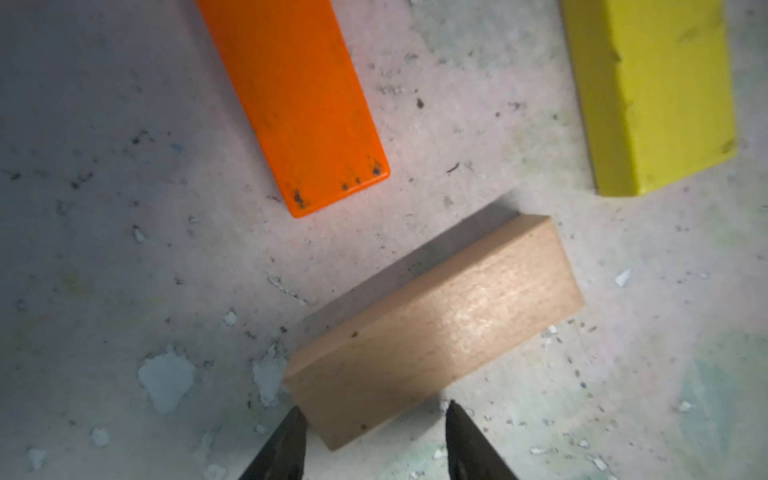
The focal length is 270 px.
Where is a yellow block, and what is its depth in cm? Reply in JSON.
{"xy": [649, 49], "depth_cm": 6.9}
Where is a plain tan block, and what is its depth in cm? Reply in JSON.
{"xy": [502, 289], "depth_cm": 8.7}
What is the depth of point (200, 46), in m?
0.07
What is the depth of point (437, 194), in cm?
8.3
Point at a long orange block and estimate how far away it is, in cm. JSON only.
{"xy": [278, 42], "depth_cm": 6.1}
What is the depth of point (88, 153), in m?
0.07
